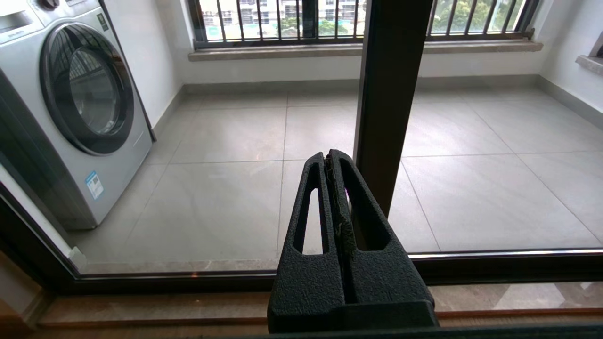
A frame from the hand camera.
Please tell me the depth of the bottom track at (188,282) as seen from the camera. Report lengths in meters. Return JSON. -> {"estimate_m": 0.97}
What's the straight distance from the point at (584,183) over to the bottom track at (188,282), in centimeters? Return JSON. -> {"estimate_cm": 179}
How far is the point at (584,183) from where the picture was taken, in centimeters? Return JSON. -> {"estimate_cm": 142}
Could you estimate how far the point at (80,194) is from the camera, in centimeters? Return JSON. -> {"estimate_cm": 110}
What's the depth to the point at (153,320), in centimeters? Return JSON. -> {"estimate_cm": 92}
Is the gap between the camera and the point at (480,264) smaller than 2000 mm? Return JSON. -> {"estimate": true}
